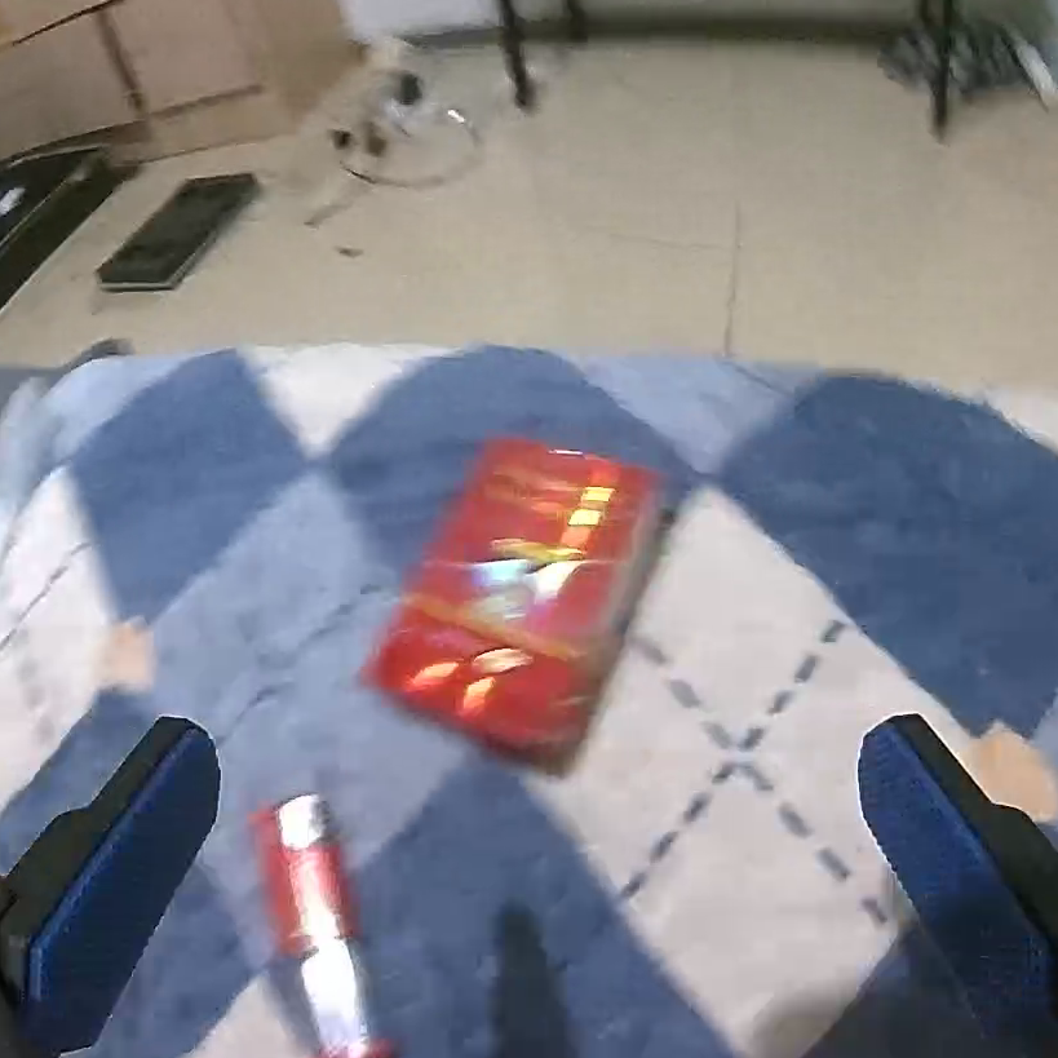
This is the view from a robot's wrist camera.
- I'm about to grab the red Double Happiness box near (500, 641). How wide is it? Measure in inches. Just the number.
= 2.5
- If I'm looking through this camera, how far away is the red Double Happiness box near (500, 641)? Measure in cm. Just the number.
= 22.0
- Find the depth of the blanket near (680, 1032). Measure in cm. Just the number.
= 16.2
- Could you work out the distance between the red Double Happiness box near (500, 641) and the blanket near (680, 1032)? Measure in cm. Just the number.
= 11.7
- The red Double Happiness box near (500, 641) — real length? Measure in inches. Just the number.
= 3.5
